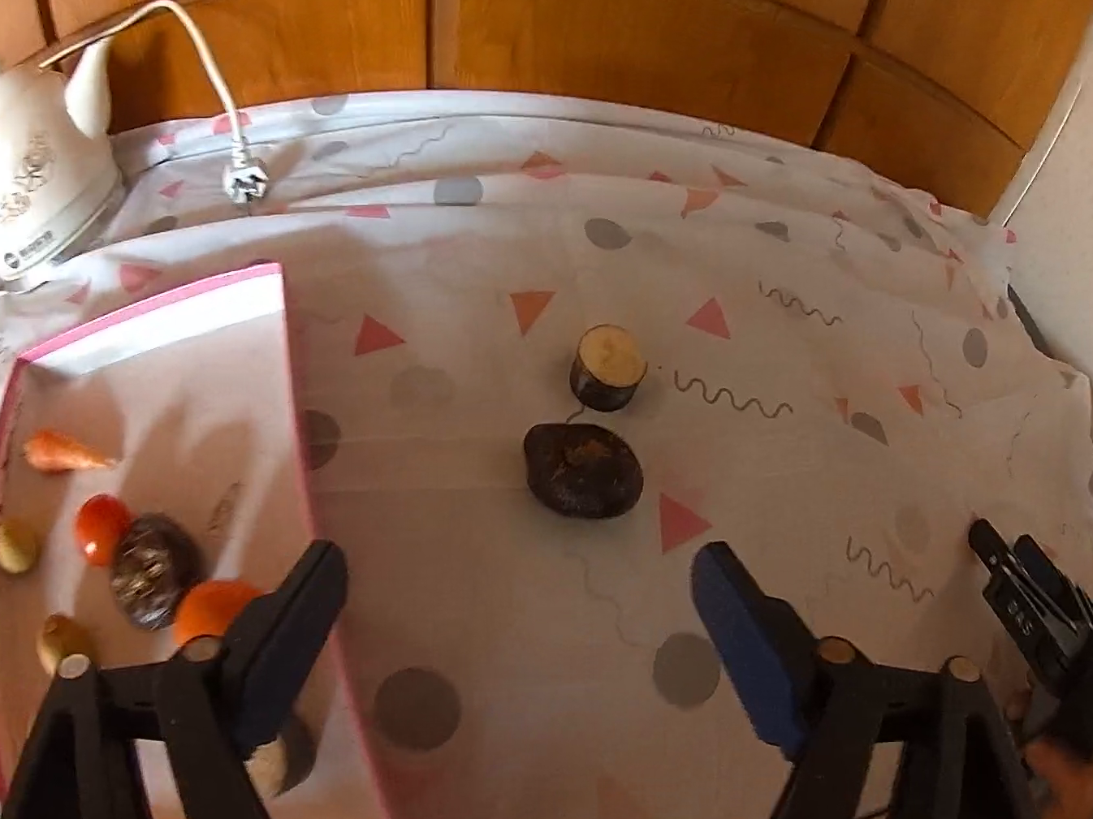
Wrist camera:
Which side of the photo is the patterned cloth at [768, 233] on, right or left?
(A) right
(B) left
(A) right
Moving the pink tray at [297, 411] the greatest distance sideways to touch a side border, which border, left or right, would it touch?
(A) left
(B) right
(B) right
